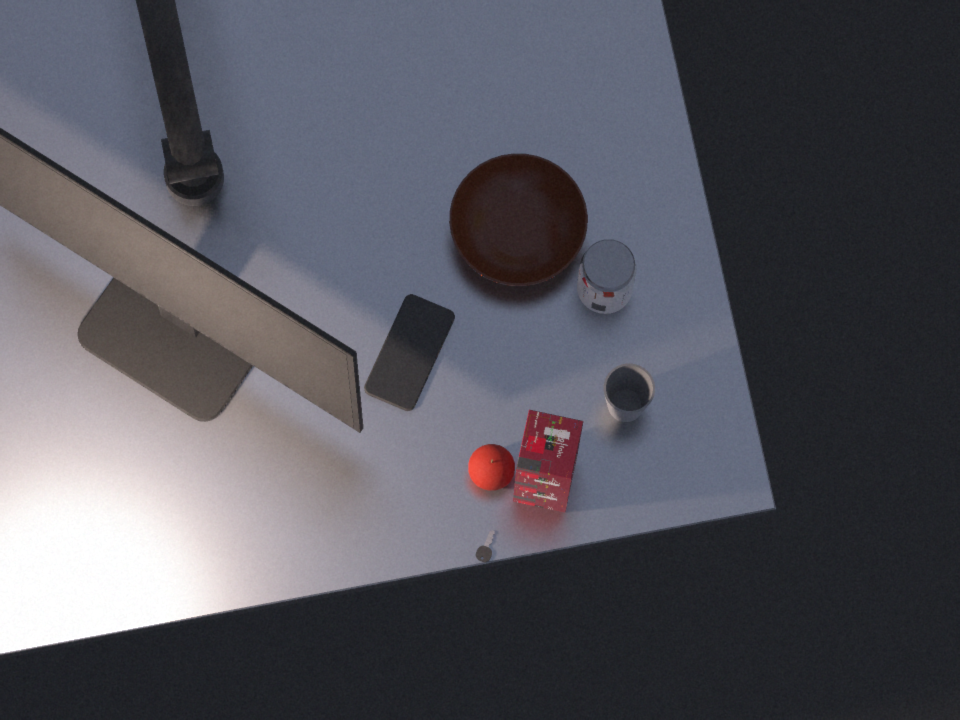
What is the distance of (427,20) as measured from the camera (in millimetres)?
4279

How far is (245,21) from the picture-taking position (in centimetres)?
427.5

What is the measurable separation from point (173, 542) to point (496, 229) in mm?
593

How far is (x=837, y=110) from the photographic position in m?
5.020

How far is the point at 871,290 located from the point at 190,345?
50.06 inches

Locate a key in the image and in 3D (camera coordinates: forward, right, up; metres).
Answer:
(485, 549), at (4.084, 0.007, -0.244)

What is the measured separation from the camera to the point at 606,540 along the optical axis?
409.4 cm

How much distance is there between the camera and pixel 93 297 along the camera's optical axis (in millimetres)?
4170

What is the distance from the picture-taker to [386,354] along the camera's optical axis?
414.6 cm

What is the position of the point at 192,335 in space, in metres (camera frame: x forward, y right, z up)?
(4.146, -0.375, 0.032)

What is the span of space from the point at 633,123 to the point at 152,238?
2.617 ft

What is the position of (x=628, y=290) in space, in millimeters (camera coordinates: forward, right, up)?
(4104, 192, 90)

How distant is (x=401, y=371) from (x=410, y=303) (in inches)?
3.67

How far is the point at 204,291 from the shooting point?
382.2 centimetres

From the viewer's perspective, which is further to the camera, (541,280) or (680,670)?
(680,670)

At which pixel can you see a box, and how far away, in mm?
(547, 460), 3924 mm

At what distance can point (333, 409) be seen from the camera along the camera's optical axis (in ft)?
13.063

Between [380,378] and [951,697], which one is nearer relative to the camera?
[380,378]
